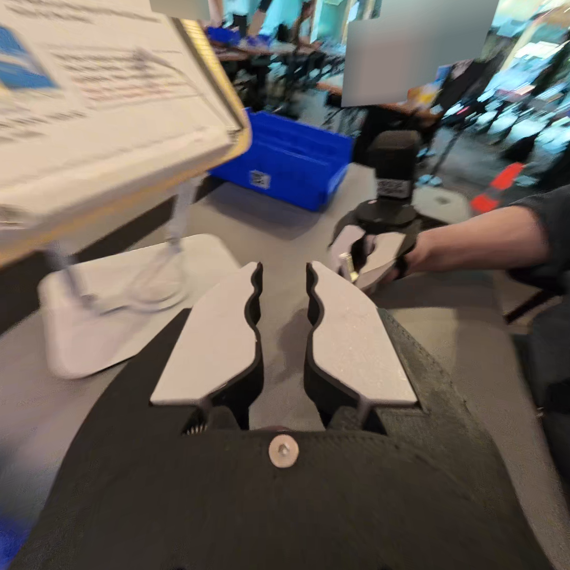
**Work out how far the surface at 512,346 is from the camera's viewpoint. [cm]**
34.4 cm.

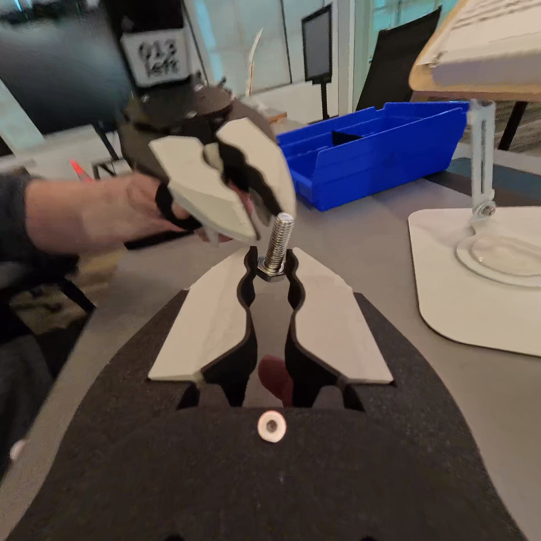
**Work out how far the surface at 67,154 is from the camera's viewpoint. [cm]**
378.0 cm.

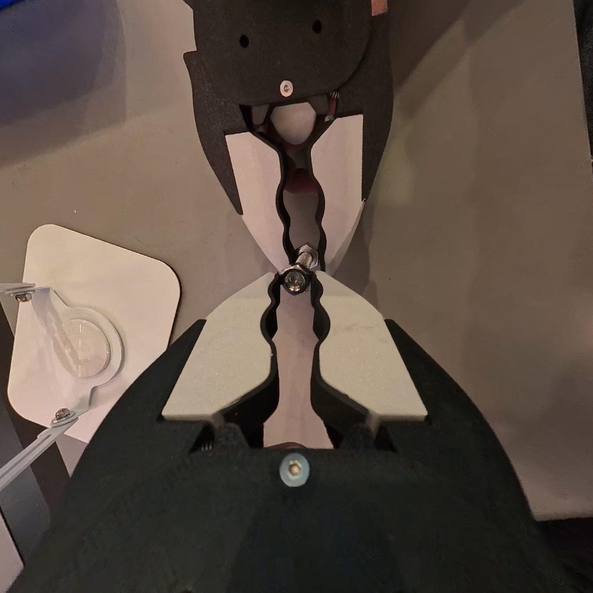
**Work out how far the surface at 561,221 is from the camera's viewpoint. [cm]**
20.4 cm.

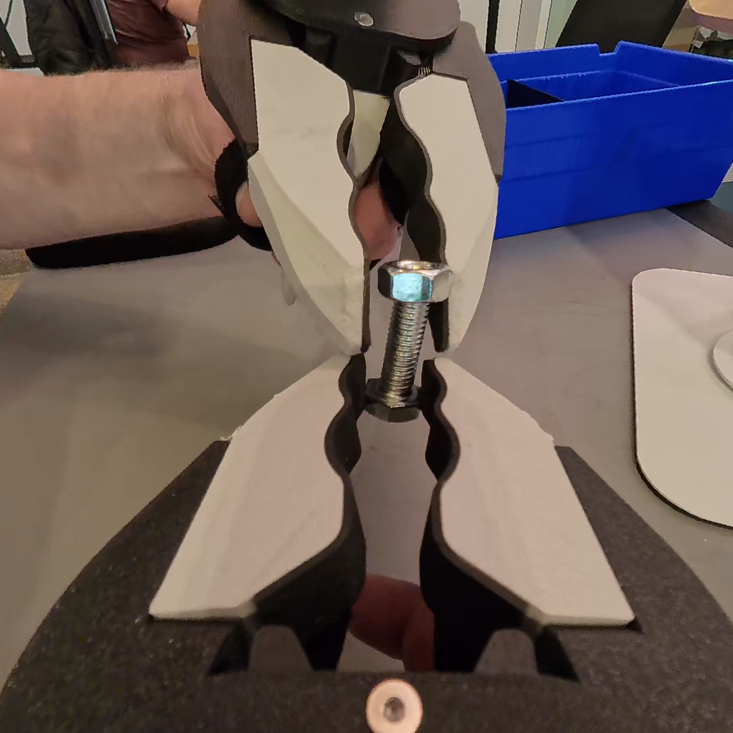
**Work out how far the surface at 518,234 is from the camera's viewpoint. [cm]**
40.2 cm.

